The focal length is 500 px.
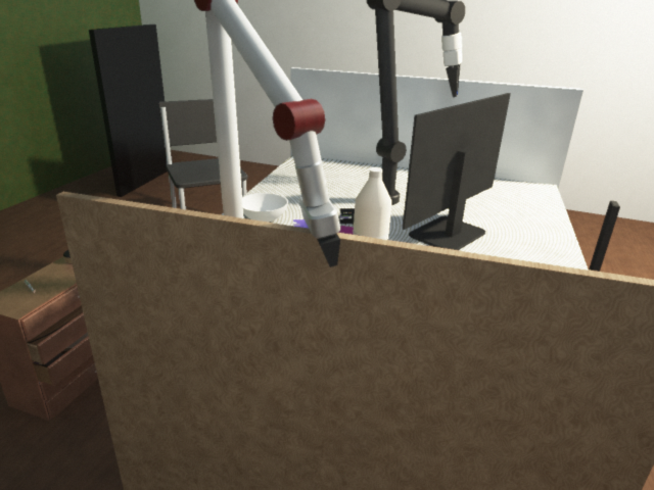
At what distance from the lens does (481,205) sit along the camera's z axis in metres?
1.827

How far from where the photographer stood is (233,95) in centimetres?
98.7

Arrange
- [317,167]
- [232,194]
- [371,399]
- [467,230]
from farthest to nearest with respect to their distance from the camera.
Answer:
[467,230] → [232,194] → [371,399] → [317,167]

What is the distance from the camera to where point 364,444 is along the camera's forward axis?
1.052 meters

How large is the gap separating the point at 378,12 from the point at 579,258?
3.092 feet

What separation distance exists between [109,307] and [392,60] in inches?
43.07

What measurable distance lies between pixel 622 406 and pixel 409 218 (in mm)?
696

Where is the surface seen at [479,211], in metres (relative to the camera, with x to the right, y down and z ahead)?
(0.541, -0.118, 1.774)

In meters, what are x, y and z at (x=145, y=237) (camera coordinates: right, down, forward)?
(-0.351, -0.015, 0.971)

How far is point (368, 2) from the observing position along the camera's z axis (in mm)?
1501

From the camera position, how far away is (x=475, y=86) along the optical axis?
6.476 feet

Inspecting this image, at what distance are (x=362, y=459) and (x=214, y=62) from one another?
2.838 feet

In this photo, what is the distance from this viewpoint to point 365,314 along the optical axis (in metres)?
0.909

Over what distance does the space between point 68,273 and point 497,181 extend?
1762 millimetres

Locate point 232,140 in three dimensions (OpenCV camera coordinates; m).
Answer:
(-0.191, -0.212, 1.014)

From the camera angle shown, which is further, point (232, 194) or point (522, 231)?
point (522, 231)

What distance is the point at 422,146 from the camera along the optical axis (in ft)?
4.299

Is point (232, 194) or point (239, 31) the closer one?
point (239, 31)

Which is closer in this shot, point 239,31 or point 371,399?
point 239,31

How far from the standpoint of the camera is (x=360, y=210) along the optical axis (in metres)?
1.194

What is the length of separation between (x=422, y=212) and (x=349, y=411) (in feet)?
2.080

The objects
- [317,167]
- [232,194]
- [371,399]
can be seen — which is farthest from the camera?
[232,194]

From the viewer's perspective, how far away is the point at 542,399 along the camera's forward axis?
88.4 cm
